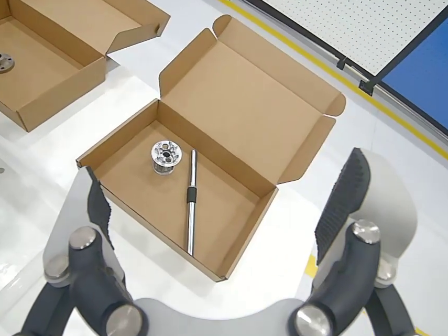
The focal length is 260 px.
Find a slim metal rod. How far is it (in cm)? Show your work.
Position in the image: (192, 190)
Opposite edges: (188, 253), (194, 149)
Apparent span = √((194 − 188)² + (253 − 149)²) = 104 px
Physical span ≈ 19.9 cm
Distance = focal length × physical span / apparent span = 260 × 19.9 / 104 = 49.8 cm
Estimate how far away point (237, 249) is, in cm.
44.0
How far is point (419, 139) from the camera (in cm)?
165.2
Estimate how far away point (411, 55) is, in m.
1.496
